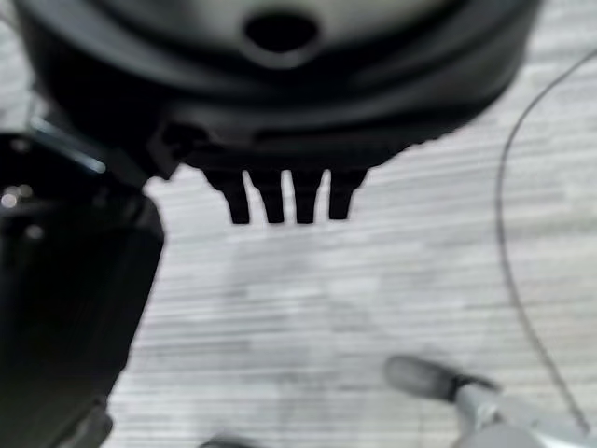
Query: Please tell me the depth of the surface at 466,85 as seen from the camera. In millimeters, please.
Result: 66 mm.
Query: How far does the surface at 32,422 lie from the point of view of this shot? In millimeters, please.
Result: 64 mm.
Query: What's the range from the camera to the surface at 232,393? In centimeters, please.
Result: 61.8 cm.
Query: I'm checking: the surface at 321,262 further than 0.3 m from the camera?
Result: Yes.
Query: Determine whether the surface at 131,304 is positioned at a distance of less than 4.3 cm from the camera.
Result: No.
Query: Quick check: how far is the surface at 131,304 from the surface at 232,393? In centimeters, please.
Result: 63.9 cm.
